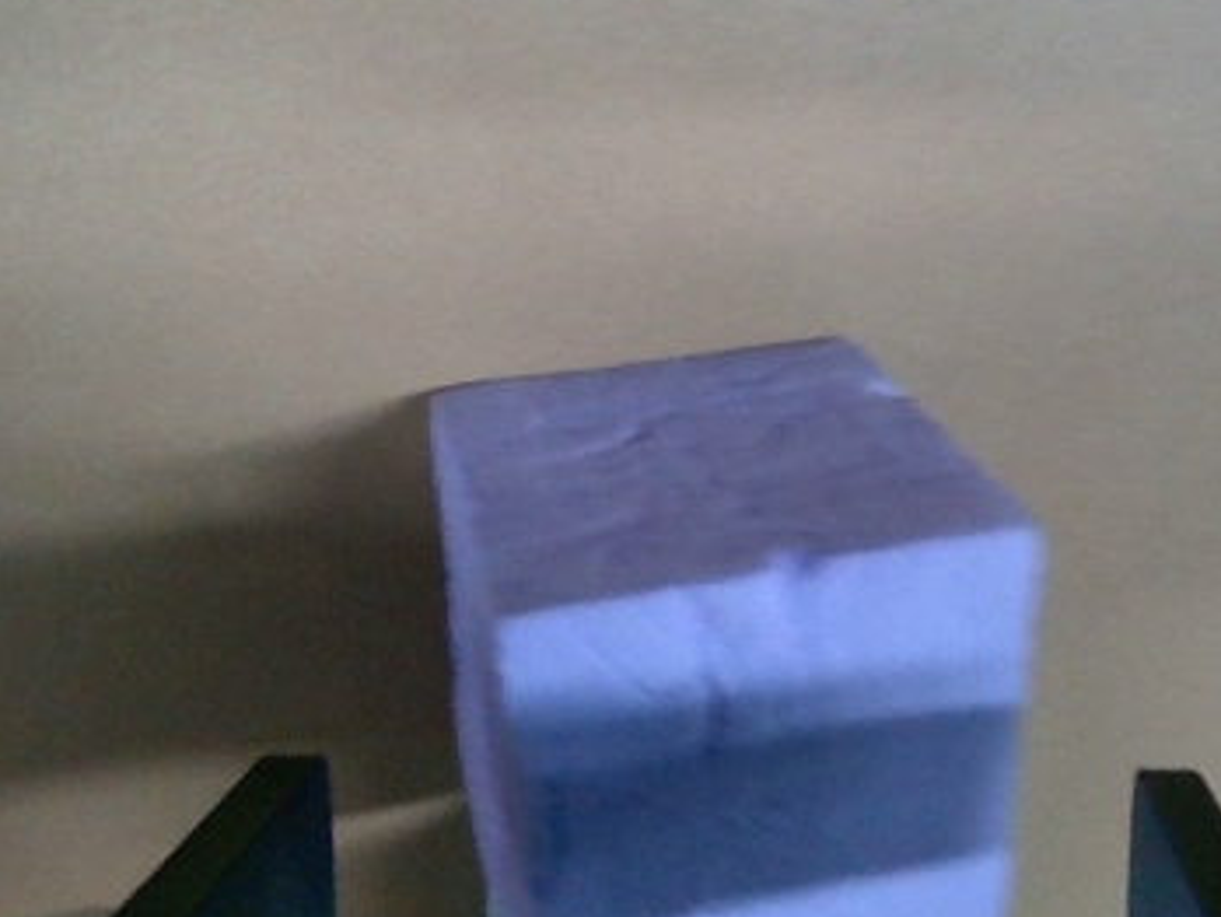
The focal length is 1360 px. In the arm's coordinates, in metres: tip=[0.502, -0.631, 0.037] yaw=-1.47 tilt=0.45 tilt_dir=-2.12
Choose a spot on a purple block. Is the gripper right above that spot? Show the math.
Purple block: at (743, 589)
Spot straight below the gripper: (734, 839)
Error right in the picture ≈ -0.003 m
Error up in the picture ≈ 0.043 m
Picture right, in the arm's axes = (cos(yaw), sin(yaw)) = (cos(-1.47), sin(-1.47)) = (0.101, -0.995)
Picture up, in the arm's axes = (-sin(yaw), cos(yaw)) = (0.995, 0.101)
Move = error right · picture right + error up · picture up = -0.003 · (0.101, -0.995) + 0.043 · (0.995, 0.101) = (0.042, 0.007) m
Goal = tip + move = (0.502, -0.631) + (0.042, 0.007) = (0.544, -0.624) m
Length of the move = √(0.042² + 0.007²) = 0.043 m
Lined up (within 0.02 m)? 0.043 ≥ 0.02, so no
